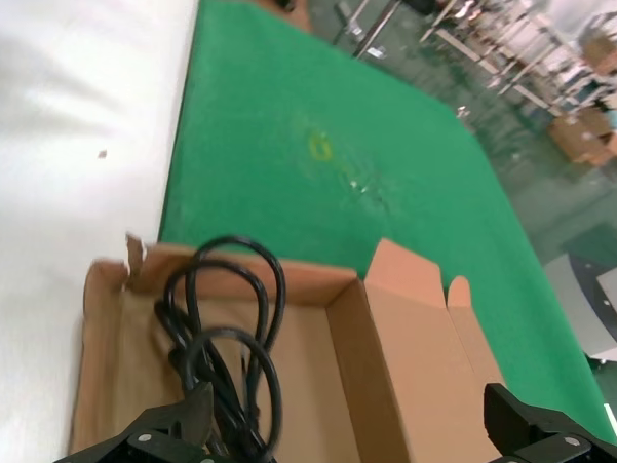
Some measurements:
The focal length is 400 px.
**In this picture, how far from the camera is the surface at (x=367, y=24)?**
3301 millimeters or so.

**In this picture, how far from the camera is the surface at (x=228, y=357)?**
298 millimeters or so.

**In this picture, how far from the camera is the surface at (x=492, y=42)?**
4101 millimeters or so.

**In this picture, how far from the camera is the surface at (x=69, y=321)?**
265 millimeters or so.

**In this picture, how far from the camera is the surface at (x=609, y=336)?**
1749 millimeters or so.

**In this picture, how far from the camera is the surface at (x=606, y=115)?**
4032 millimeters or so.

